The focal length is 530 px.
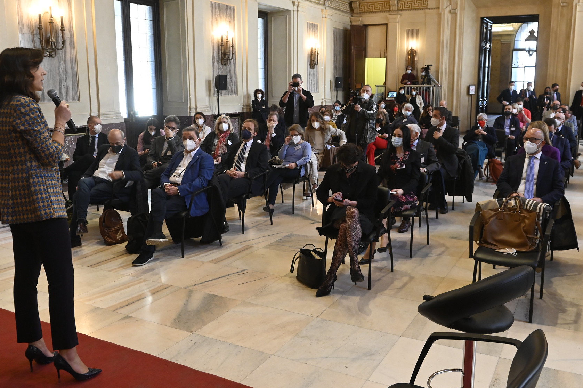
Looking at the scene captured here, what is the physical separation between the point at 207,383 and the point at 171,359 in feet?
1.36

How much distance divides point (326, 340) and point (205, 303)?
1151 millimetres

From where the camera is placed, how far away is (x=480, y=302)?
76.2 inches

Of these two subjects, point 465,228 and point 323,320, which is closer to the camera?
point 323,320

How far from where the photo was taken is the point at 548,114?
13370 millimetres

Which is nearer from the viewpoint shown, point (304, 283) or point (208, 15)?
point (304, 283)

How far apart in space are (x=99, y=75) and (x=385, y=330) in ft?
24.1

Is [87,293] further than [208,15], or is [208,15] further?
[208,15]

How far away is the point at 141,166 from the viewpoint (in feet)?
24.7

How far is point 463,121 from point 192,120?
10.7 meters

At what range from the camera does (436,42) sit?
17.8 m

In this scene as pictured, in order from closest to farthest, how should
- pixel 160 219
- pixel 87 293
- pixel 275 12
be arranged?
pixel 87 293
pixel 160 219
pixel 275 12

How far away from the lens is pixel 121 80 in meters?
10.4

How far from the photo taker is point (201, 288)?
4712 millimetres

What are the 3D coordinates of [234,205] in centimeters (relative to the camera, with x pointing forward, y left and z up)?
(767, 83, -16)

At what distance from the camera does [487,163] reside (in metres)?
9.85

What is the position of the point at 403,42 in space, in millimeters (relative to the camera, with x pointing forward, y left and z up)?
(18281, -3889, 5291)

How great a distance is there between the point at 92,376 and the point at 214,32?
996cm

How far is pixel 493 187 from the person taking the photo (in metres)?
9.29

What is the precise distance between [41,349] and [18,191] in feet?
3.56

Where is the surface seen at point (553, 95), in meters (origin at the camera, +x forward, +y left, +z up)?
(15.49, -7.71, 2.92)

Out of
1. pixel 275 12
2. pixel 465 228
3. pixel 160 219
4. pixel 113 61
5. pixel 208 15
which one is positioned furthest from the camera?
pixel 275 12

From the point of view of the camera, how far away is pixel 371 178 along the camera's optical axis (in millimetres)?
4875
